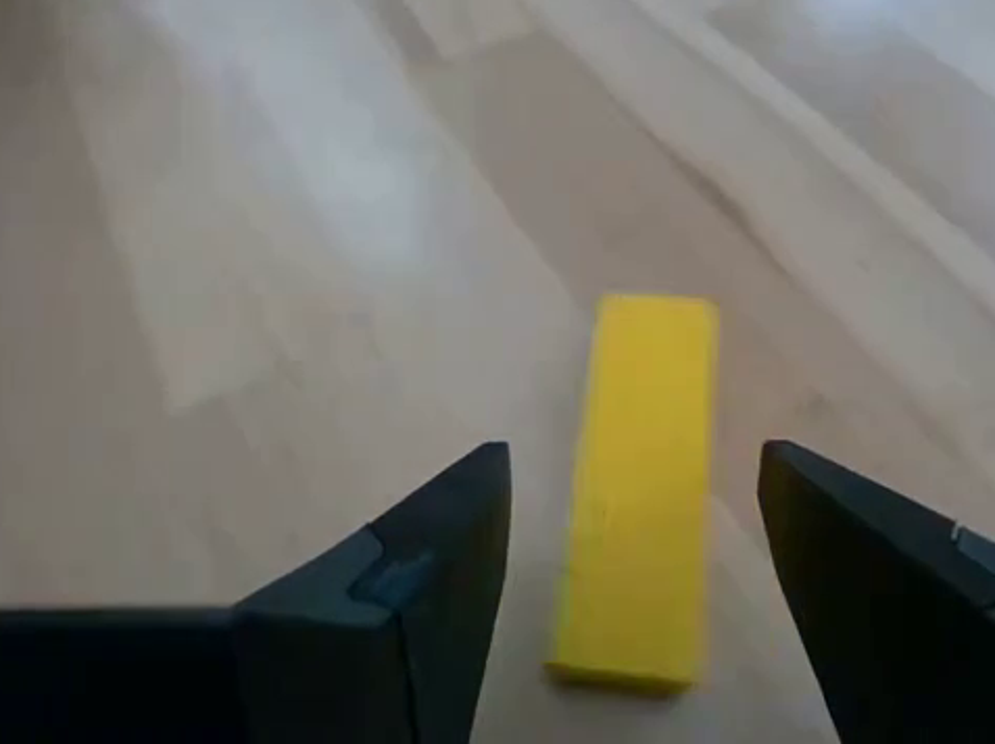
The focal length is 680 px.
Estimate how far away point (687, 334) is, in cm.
14.2
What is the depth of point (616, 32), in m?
0.228
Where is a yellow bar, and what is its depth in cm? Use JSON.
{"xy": [633, 584], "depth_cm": 11.5}
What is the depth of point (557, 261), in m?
0.175
